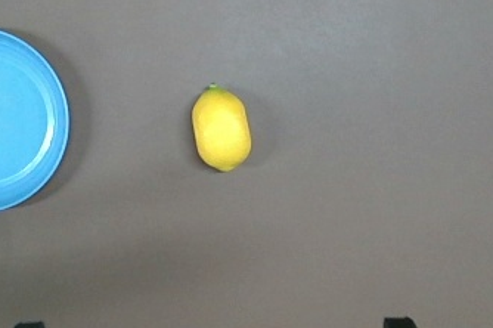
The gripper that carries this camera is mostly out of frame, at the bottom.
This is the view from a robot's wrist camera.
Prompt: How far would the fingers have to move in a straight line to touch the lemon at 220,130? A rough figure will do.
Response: 42 cm

